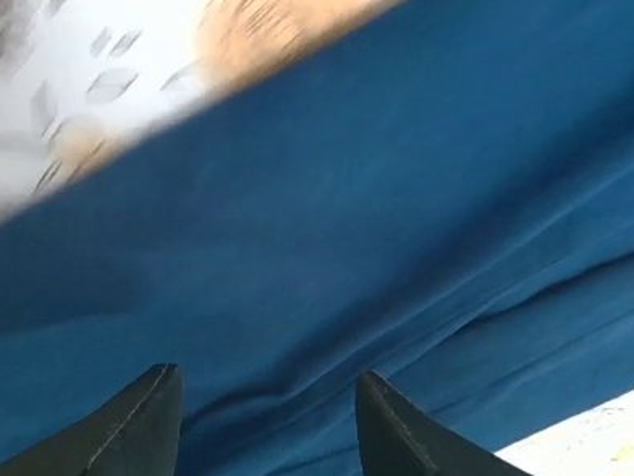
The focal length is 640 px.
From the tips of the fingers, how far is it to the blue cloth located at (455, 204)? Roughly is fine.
8cm
